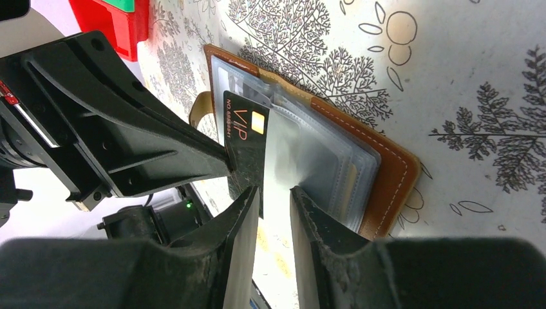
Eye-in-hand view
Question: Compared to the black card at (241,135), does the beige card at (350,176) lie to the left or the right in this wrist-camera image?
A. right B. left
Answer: A

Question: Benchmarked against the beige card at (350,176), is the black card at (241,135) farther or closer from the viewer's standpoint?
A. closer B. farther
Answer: B

